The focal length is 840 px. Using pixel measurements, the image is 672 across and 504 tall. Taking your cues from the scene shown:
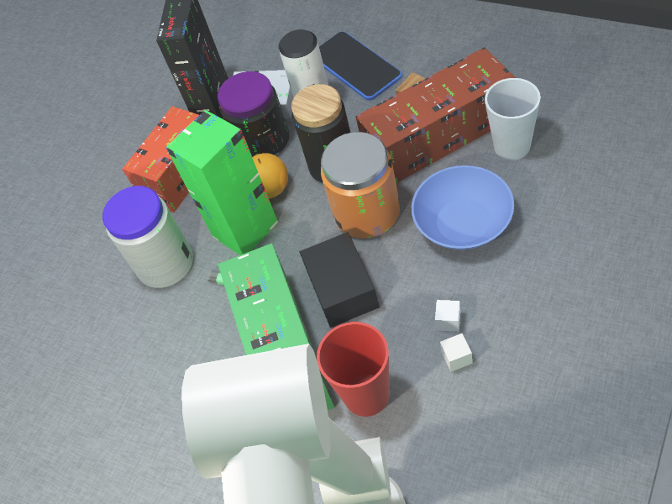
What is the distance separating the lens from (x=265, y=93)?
111.5 centimetres

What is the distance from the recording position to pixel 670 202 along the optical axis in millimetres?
1041

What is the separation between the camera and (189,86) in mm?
1147

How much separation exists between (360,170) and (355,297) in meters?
0.152

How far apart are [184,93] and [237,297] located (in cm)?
33.9

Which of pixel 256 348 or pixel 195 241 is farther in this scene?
pixel 195 241

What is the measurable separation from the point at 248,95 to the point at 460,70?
0.936 feet

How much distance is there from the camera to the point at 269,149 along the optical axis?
1.171m

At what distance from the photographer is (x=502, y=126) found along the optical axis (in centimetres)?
105.4

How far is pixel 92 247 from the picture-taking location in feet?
3.802

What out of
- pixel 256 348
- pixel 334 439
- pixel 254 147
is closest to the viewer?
pixel 334 439

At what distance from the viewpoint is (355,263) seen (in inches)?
39.97

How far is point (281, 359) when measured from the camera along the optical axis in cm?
39.6

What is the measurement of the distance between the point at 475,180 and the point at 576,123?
0.572 ft

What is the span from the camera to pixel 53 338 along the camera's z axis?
1.088 meters

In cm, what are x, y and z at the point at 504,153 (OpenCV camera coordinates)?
(22.3, -13.1, 110.7)

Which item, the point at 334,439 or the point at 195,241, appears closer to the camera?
the point at 334,439

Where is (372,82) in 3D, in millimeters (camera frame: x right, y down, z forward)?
(54, -248, 1227)

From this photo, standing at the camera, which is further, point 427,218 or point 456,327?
point 427,218

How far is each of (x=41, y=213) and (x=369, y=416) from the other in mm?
581

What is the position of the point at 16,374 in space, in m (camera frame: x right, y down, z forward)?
(-0.407, 0.156, 1.067)

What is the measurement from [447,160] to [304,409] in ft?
2.615

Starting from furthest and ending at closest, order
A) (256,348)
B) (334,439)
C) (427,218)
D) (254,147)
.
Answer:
(254,147), (427,218), (256,348), (334,439)
